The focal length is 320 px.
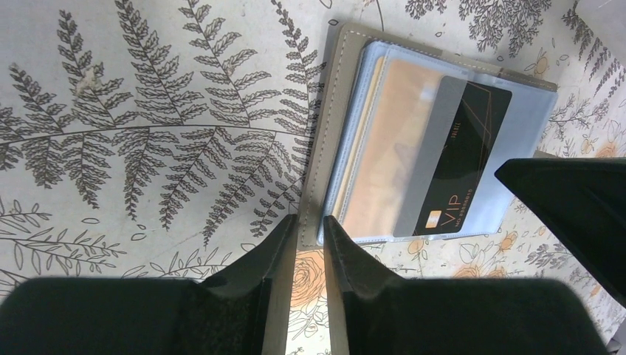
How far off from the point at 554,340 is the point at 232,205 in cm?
12.0

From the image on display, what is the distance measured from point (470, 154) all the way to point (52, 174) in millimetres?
184

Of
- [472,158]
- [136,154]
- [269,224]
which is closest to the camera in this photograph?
[136,154]

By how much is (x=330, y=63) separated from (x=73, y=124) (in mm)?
94

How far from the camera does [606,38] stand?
16.6cm

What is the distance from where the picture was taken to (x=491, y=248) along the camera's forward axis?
9.55 inches

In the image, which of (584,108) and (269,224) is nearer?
(269,224)

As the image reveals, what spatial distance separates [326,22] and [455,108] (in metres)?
0.076

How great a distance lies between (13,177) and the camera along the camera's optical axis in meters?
0.098

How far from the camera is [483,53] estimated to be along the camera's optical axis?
168mm

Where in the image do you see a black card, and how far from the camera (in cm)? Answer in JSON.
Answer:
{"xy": [472, 163], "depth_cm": 17.5}

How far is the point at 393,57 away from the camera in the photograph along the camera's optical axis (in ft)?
0.433

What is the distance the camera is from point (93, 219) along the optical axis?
0.369 feet

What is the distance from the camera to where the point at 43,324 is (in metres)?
0.031

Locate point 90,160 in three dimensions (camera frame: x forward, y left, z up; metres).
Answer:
(0.106, 0.075, 0.007)

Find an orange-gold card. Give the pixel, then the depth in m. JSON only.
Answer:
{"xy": [391, 148], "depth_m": 0.150}

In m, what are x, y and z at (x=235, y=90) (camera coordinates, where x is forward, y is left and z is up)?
(0.119, 0.030, 0.034)

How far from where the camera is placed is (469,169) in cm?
17.6

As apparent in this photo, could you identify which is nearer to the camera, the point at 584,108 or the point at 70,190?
the point at 70,190
